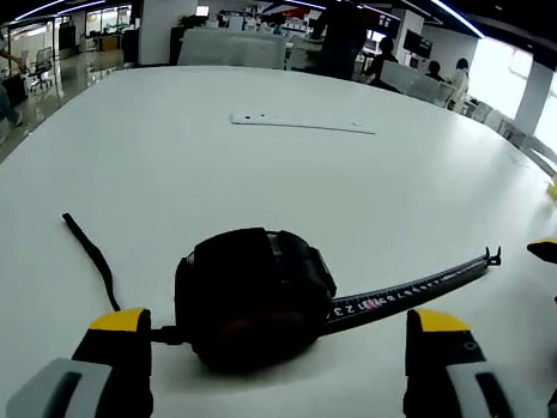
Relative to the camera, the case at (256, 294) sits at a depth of 10 centimeters.
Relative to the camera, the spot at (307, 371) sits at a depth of 14 centimeters.
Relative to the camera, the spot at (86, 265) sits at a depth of 17 centimeters.
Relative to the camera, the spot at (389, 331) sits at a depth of 17 centimeters.
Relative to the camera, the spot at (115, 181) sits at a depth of 25 centimeters.
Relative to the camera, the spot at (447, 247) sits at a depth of 25 centimeters.
